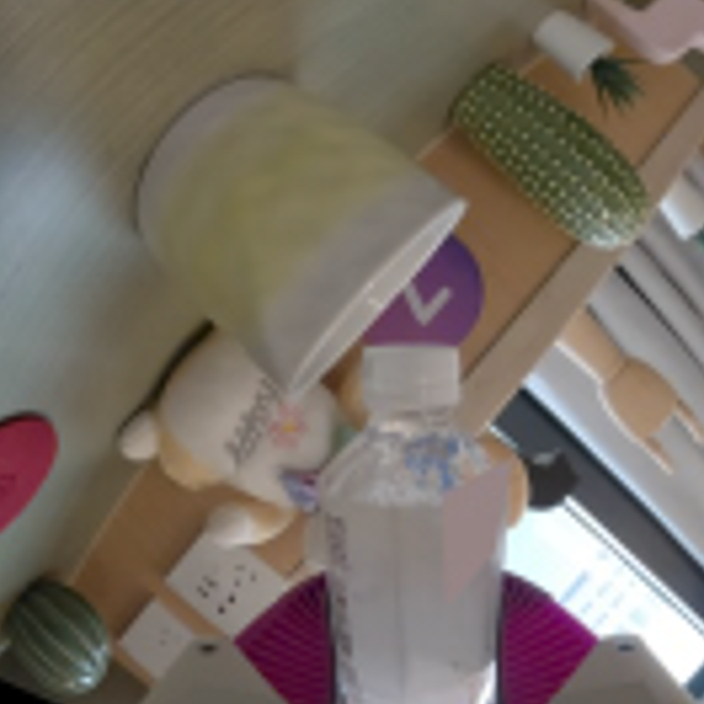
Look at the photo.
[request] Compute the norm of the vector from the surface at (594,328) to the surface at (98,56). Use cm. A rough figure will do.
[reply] Approx. 52 centimetres.
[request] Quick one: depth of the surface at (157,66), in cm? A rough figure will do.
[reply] Approx. 10 centimetres.
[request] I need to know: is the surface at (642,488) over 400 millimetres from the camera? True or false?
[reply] True.
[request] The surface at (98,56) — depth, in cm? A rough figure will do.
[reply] Approx. 8 centimetres.
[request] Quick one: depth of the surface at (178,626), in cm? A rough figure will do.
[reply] Approx. 37 centimetres.
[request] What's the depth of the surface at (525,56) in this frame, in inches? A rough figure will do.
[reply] Approx. 14 inches.
